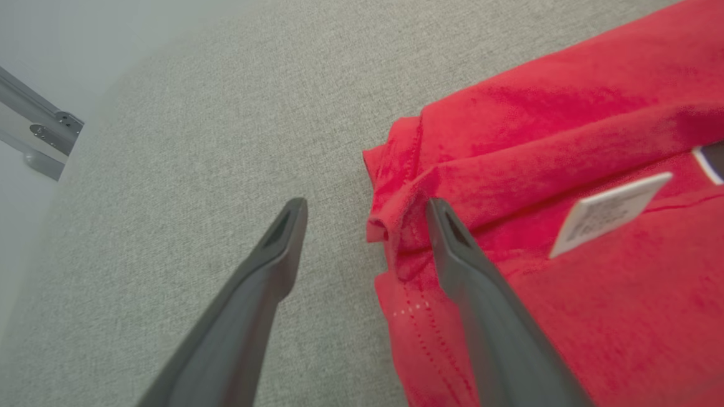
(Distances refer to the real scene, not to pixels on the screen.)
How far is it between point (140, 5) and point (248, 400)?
0.752 metres

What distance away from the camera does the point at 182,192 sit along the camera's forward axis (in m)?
0.190

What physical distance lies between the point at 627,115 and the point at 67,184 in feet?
1.300

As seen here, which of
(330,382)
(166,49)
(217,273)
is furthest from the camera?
(166,49)

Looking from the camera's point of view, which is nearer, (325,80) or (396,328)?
(396,328)

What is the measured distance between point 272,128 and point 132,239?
11.2 cm

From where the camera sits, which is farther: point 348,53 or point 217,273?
point 348,53

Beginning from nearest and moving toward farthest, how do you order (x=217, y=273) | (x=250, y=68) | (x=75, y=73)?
(x=217, y=273), (x=250, y=68), (x=75, y=73)

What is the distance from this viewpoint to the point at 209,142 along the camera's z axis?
20.4 centimetres

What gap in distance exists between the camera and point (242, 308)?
0.217 feet

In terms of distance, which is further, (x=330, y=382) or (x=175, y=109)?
(x=175, y=109)

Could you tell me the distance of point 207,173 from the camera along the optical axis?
0.624 feet

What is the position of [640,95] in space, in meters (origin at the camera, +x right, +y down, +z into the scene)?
(0.116, -0.045, 0.122)

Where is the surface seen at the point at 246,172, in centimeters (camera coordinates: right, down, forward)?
(-7.0, -1.8, 18.0)

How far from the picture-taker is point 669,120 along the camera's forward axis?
108mm

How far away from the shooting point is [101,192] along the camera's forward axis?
0.733 ft

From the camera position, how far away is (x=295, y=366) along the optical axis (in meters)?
0.129

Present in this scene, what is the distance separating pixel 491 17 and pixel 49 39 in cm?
80.5

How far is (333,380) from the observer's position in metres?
0.124

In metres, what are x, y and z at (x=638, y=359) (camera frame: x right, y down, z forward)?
(0.086, 0.049, 0.093)

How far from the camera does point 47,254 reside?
0.216 meters

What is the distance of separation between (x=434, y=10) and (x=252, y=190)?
16.9 centimetres

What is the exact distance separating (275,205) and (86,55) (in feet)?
2.413
